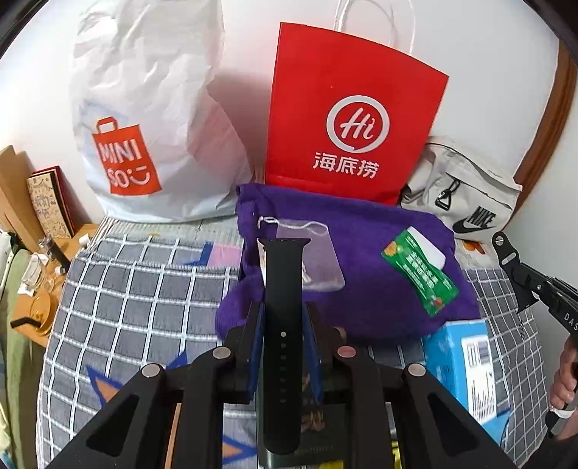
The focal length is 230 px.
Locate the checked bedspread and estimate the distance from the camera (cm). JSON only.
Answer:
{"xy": [135, 289], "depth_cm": 23.6}

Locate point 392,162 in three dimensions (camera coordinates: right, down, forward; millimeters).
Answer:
(154, -109, 311)

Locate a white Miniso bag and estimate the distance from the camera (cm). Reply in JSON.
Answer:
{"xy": [146, 119], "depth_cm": 16.9}

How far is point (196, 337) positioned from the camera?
0.709 feet

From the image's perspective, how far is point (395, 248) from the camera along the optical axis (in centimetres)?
32.1

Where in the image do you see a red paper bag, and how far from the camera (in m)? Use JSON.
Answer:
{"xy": [350, 119], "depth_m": 0.265}

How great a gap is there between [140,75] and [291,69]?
16.3 centimetres

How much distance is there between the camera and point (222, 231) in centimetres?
31.9

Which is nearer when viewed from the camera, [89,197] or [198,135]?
[198,135]

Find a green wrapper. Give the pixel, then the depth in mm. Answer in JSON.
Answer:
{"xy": [418, 274], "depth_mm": 297}

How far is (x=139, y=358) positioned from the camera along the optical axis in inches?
7.29

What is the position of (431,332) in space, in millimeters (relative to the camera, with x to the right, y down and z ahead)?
(177, 117, 228)

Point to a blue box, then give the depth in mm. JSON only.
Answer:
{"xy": [464, 365], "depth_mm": 173}

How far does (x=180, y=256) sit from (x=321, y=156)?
233 millimetres

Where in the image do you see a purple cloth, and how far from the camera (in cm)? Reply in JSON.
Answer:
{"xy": [362, 293], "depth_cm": 28.2}

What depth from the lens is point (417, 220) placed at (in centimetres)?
36.4

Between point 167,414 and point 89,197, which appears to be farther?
point 89,197

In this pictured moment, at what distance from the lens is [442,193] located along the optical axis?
351mm

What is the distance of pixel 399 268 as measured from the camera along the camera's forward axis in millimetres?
314

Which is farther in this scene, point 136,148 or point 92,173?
point 92,173

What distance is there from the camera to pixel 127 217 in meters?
0.289

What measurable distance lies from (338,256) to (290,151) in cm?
15.9
